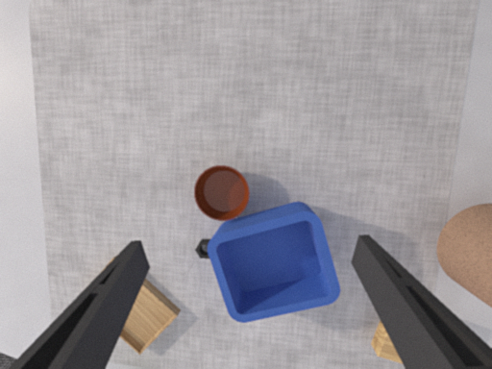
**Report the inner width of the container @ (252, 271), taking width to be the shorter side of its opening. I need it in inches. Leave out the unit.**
3

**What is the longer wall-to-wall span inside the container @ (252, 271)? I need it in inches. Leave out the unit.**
4

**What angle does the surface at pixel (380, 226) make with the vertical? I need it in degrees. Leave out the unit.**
90

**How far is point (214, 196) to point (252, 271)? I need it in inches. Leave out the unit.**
4

